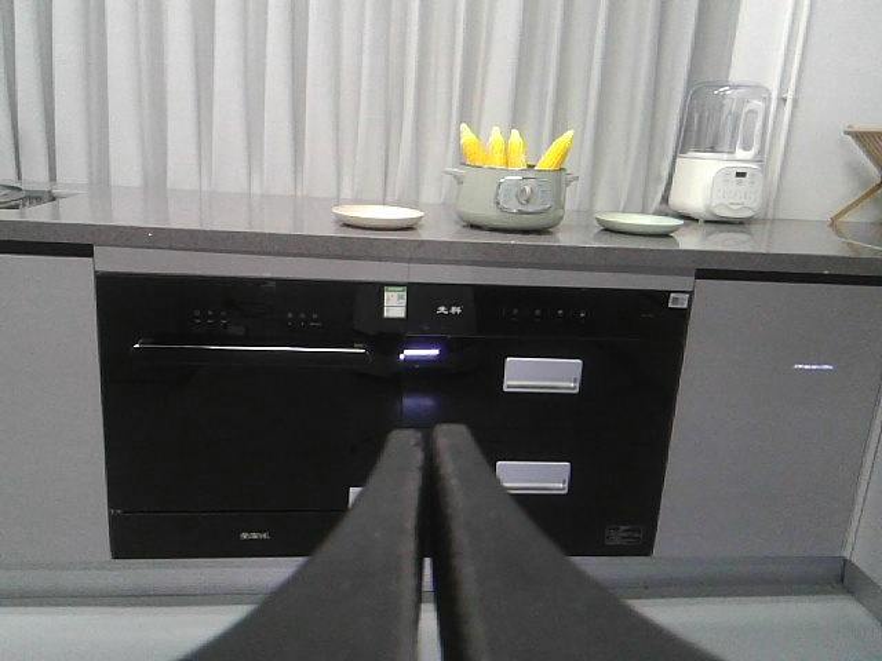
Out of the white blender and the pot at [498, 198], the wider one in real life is the white blender.
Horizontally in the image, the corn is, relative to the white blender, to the left.
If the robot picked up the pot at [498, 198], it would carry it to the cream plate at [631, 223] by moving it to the right in the frame.
